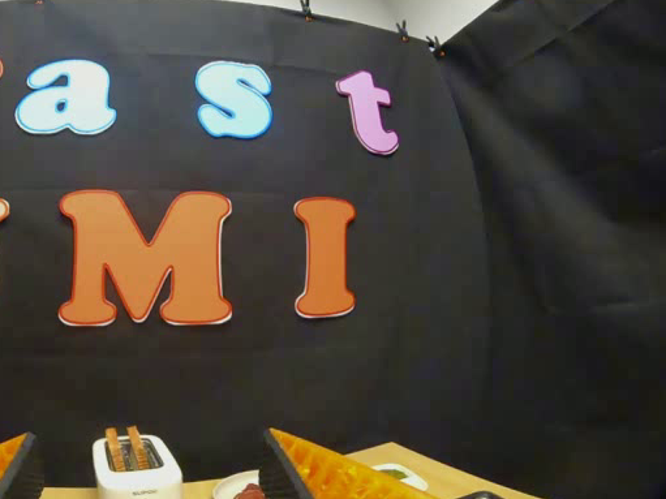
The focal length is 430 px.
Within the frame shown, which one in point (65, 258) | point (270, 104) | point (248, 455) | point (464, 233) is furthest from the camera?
point (464, 233)

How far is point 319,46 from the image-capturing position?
3.720 feet

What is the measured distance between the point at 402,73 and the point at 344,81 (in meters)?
0.28

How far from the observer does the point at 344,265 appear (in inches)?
38.74

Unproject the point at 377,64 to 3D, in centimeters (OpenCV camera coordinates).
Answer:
(19.4, -64.5, 124.1)

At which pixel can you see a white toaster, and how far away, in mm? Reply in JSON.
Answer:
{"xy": [138, 493], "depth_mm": 410}

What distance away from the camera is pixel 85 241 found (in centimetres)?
68.6

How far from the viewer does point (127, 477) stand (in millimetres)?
418

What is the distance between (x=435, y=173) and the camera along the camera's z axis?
1.23 metres

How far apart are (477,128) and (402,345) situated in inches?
33.05

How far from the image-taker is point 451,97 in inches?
55.64

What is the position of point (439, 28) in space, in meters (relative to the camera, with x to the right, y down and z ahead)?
(0.605, -1.091, 1.662)

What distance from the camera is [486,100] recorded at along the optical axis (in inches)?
52.45

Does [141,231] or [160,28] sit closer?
[141,231]

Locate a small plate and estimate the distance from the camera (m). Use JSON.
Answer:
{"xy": [226, 494], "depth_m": 0.610}

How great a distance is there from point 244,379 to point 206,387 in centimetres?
8.0

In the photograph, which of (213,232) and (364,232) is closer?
(213,232)

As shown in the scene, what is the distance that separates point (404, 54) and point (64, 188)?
3.968 ft

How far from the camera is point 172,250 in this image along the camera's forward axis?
0.77 m
